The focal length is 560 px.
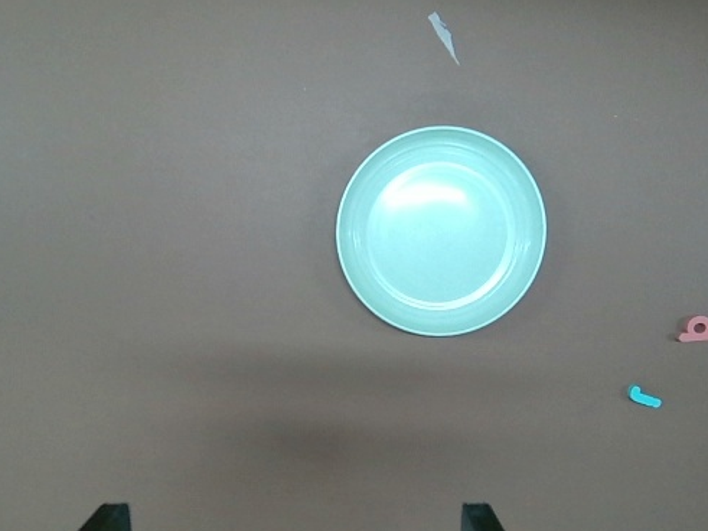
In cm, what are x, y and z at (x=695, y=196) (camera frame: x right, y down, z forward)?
(33.2, -6.6, 55.7)

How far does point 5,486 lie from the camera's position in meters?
0.572

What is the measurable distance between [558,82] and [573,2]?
75 mm

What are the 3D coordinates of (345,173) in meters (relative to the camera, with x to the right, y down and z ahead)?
(-0.009, -0.089, 0.558)

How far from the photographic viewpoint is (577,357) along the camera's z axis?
563 mm

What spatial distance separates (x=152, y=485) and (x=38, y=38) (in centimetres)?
46.9

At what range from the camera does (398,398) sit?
0.565 m

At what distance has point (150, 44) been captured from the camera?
554 millimetres

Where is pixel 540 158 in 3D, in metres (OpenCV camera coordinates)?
(0.180, -0.103, 0.556)

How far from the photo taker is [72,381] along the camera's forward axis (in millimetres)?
567

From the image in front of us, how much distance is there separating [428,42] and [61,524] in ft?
2.061

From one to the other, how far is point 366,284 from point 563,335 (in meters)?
0.204

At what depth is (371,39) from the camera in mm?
553

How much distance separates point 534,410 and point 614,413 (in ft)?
0.268

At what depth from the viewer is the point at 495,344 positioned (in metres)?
0.563

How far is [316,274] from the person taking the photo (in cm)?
56.1

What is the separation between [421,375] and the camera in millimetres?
565

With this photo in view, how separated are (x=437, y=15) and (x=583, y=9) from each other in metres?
0.137
